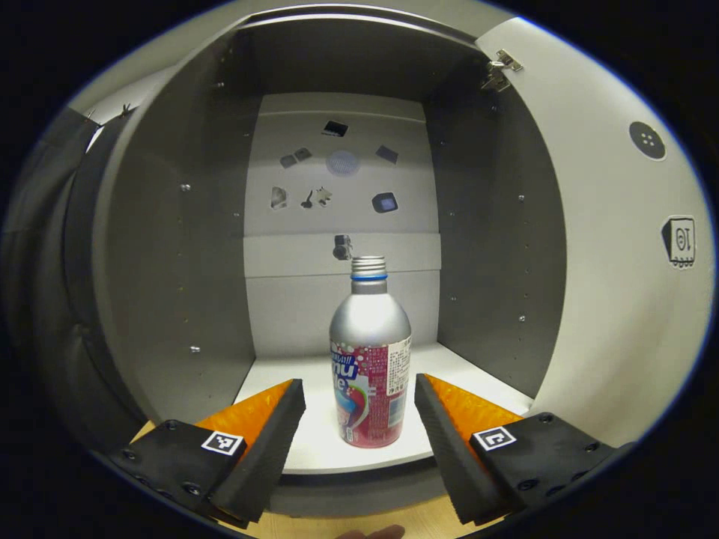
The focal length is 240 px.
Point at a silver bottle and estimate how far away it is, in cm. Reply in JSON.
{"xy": [370, 359], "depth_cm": 15.2}
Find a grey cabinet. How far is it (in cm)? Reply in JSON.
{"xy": [177, 262], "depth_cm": 16.8}
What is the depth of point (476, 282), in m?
0.335
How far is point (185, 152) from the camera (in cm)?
15.4
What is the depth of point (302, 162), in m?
0.400
